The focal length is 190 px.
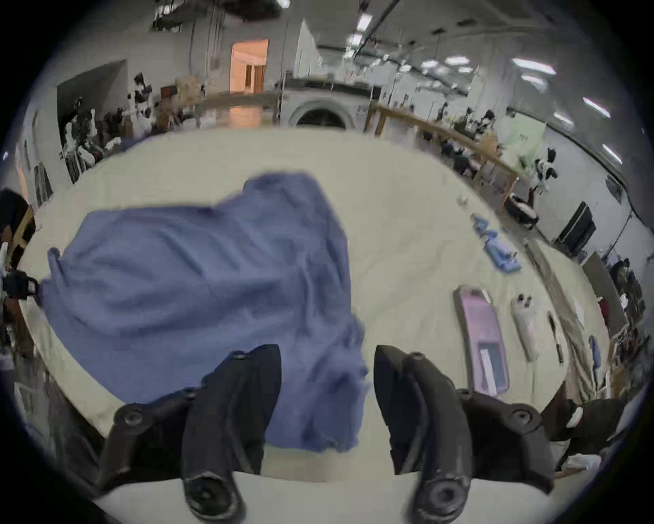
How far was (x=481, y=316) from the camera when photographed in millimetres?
216

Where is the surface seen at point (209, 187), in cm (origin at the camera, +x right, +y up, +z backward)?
(-24.0, 15.2, -33.0)

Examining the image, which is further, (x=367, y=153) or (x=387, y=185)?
(x=367, y=153)

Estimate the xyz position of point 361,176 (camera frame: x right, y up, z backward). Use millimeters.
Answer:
(85, 206, -437)

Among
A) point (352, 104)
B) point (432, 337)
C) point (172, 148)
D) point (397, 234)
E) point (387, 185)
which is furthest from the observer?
point (352, 104)

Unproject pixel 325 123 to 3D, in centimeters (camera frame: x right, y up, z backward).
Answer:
(-0.7, 96.8, -113.2)

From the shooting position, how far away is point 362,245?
28.0 cm

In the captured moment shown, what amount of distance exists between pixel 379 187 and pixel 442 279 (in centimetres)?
25.6

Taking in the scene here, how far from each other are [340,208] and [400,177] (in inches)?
11.15

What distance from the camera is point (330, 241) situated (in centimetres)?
24.7

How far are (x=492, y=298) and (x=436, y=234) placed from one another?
162mm

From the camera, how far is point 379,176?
0.456 meters

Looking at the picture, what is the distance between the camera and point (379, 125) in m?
1.126

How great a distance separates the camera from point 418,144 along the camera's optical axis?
4040mm

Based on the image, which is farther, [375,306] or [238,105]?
[238,105]

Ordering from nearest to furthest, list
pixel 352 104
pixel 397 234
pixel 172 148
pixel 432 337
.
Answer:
pixel 432 337
pixel 397 234
pixel 172 148
pixel 352 104

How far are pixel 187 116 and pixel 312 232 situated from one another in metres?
4.254

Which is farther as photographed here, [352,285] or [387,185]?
[387,185]

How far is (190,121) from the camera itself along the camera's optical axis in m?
2.373

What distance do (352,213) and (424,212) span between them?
18.1 cm

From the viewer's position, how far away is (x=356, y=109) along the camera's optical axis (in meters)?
1.019

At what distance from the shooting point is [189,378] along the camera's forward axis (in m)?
0.125

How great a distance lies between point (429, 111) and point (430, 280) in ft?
25.147
